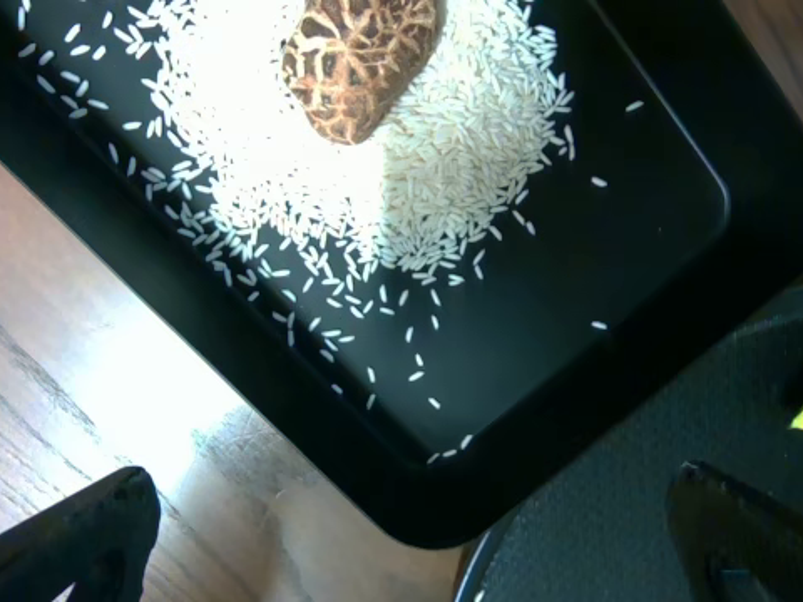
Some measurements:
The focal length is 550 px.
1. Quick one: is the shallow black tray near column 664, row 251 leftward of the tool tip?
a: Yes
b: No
b
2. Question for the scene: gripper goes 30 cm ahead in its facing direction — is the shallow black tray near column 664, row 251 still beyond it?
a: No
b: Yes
a
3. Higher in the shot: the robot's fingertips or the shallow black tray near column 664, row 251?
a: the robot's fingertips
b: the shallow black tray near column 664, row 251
b
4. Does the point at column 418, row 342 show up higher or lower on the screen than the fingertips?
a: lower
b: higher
b
